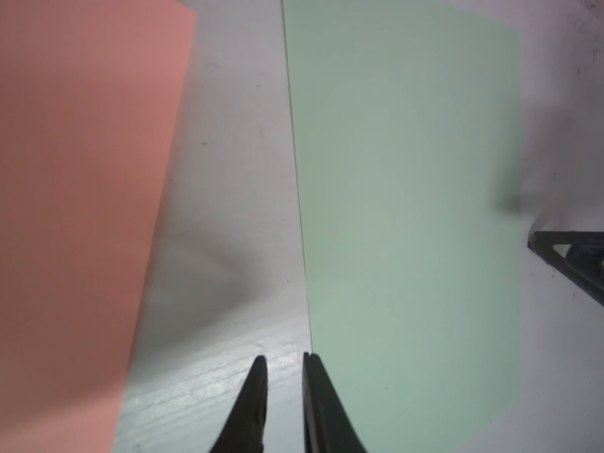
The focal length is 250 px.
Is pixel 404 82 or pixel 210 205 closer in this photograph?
pixel 210 205

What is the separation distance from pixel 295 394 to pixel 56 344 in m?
0.106

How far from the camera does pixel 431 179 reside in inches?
6.73

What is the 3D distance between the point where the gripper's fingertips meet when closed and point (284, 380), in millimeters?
43

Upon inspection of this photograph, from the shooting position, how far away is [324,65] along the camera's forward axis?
0.425ft

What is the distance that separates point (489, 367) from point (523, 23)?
0.262 metres

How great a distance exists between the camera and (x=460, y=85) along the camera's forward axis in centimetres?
17.9

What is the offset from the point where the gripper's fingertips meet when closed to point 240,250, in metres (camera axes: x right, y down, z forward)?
(-0.023, -0.039, 0.020)

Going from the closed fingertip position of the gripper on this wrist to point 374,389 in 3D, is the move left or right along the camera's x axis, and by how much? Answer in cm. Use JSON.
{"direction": "right", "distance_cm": 4.9}

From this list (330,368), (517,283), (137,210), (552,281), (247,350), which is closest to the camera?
(137,210)

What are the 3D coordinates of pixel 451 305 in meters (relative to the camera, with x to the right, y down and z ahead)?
(0.107, 0.053, 0.189)

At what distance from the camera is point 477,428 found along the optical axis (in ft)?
0.709

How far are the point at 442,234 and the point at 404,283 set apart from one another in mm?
45

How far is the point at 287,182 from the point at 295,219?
0.017 metres

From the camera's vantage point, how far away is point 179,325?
0.106 m

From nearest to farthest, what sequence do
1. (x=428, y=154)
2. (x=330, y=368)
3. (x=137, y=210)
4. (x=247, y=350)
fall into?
(x=137, y=210) → (x=247, y=350) → (x=330, y=368) → (x=428, y=154)

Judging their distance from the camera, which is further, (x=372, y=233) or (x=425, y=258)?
(x=425, y=258)

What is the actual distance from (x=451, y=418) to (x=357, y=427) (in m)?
0.092

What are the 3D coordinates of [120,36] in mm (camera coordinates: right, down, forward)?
(-67, -66, 89)

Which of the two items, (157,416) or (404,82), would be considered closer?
(157,416)

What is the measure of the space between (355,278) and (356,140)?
72 millimetres

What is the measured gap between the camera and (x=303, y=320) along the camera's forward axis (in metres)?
0.134

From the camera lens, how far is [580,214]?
28.2cm

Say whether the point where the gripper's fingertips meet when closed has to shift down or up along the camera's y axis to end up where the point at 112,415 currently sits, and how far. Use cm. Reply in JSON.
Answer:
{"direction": "down", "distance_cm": 2.0}

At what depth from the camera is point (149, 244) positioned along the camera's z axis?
0.098 m

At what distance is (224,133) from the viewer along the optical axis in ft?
0.357

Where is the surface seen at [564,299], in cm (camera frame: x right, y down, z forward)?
(26.9, 7.0, 27.6)
